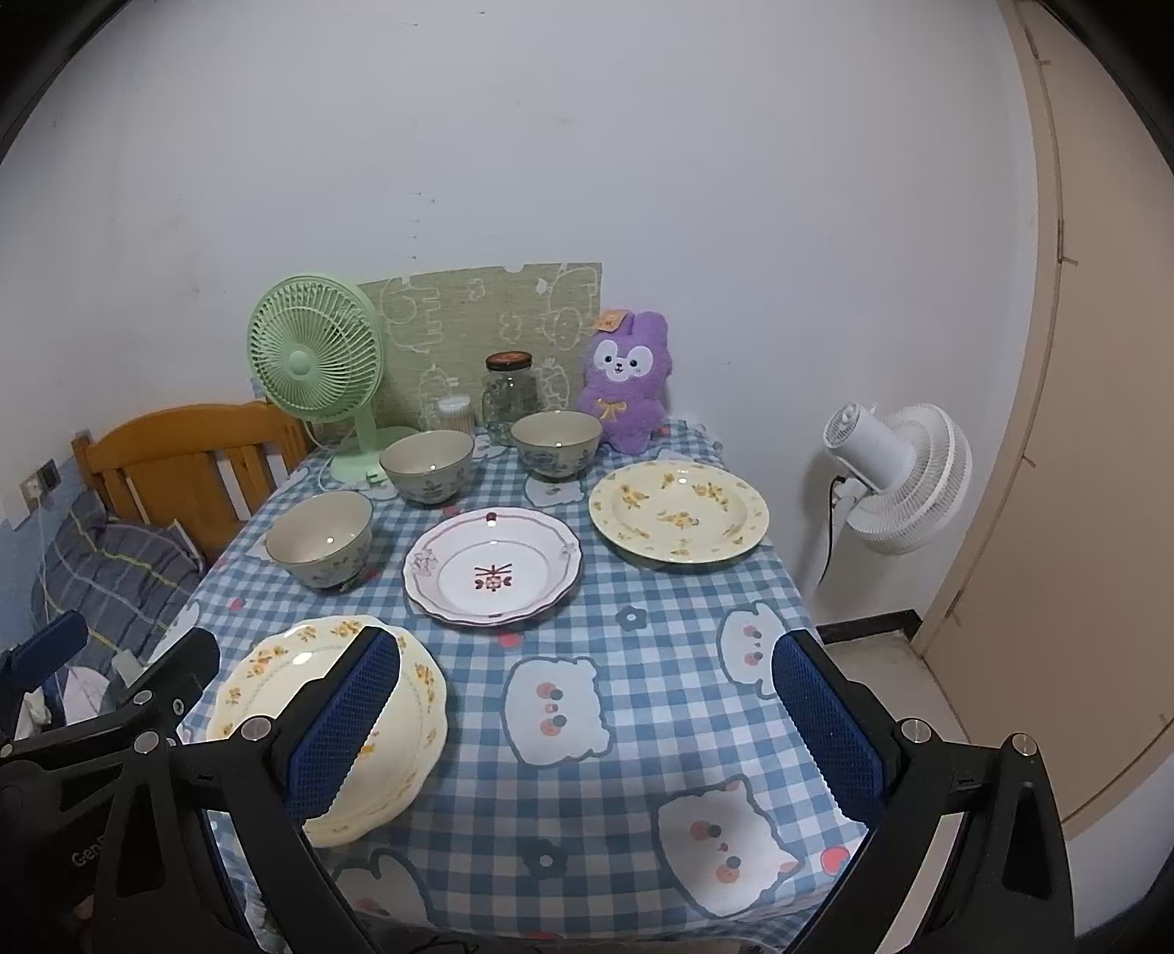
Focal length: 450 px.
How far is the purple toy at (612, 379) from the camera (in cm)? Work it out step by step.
Actual size ≈ 11.9 cm
Edge pixels: (585, 376), (663, 385)
Size in the image = √((663 - 585)² + (385 - 376)²) = 79 px
Distance from the camera = focal length × actual size / size in the image = 450 × 11.9 / 79 = 67.8 cm
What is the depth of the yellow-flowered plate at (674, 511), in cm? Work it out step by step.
Actual size ≈ 20.4 cm
Edge pixels: (589, 505), (768, 518)
Size in the image = √((768 - 589)² + (518 - 505)²) = 179 px
Distance from the camera = focal length × actual size / size in the image = 450 × 20.4 / 179 = 51.3 cm
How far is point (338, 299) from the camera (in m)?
0.459
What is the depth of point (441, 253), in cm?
62.0
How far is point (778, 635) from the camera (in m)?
0.374
